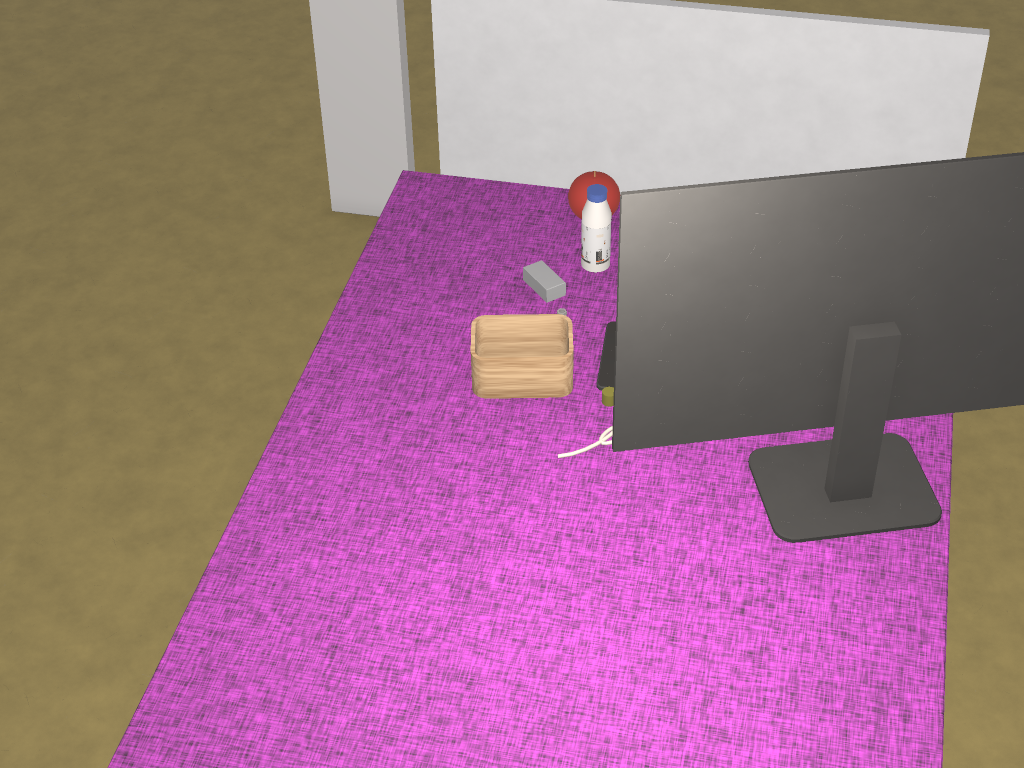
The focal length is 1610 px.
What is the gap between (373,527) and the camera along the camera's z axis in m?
2.06

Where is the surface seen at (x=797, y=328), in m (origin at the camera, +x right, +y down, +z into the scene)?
(0.336, -0.065, 1.897)

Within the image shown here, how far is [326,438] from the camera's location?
2185 mm

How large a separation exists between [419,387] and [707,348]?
514 mm

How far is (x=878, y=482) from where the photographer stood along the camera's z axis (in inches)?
82.28

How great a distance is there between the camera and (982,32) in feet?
8.45

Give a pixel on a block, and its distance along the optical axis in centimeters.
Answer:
(544, 281), 239.9 centimeters

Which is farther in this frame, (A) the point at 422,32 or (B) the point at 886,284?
(A) the point at 422,32

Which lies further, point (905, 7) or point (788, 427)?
point (905, 7)

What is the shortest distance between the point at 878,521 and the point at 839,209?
0.45m

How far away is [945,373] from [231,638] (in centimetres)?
92.6

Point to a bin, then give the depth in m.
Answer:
(522, 356), 2.304 m

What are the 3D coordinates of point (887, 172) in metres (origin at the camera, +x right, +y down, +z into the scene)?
(0.412, -0.232, 1.768)

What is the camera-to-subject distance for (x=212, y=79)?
4189mm

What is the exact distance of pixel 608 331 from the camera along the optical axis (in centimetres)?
233.5

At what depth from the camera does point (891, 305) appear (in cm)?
189.6

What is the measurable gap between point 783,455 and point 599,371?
11.62 inches

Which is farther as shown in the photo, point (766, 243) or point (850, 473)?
point (850, 473)

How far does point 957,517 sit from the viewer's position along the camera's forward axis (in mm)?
2960
